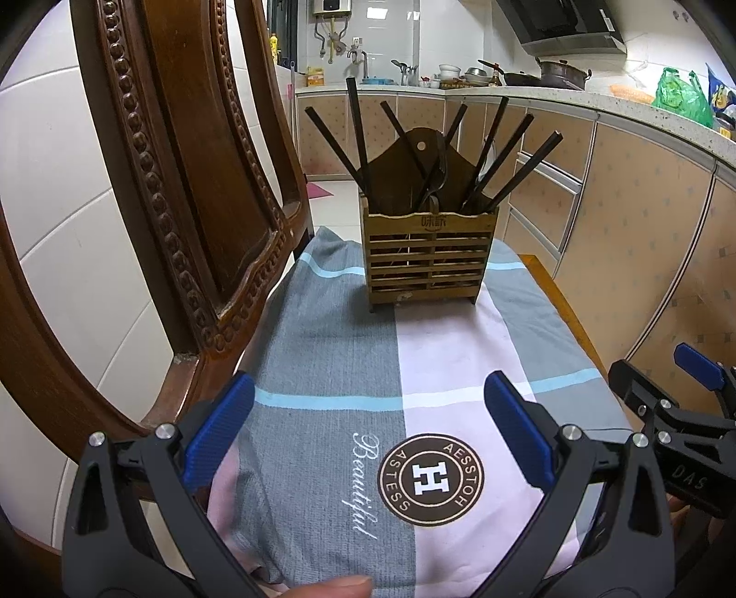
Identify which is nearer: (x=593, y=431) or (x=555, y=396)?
(x=593, y=431)

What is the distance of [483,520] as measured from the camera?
0.147 m

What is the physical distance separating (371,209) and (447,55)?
235.7 centimetres

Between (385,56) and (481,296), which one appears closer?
(481,296)

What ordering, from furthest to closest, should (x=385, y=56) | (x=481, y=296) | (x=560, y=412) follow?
(x=385, y=56) → (x=481, y=296) → (x=560, y=412)

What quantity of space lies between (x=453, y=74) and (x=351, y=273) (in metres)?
2.127

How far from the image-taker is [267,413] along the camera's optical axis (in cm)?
23.4

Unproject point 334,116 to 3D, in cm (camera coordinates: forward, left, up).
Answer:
(186.3, 26.2, 135.1)

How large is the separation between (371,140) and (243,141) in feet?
6.734

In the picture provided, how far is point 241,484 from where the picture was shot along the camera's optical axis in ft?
0.548

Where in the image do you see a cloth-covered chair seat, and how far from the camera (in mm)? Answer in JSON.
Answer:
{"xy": [349, 367], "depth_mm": 282}

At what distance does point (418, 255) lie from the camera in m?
0.298

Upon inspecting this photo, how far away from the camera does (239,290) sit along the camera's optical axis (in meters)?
0.225

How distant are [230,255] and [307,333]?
0.137 meters

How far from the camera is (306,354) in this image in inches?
11.63

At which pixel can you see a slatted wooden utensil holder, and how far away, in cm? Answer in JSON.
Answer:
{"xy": [427, 258], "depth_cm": 30.0}

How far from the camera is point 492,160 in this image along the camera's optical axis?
1.186 meters

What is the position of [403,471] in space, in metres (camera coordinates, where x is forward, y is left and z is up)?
(0.192, -0.028, -0.144)

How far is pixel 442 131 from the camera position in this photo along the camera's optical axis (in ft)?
6.295
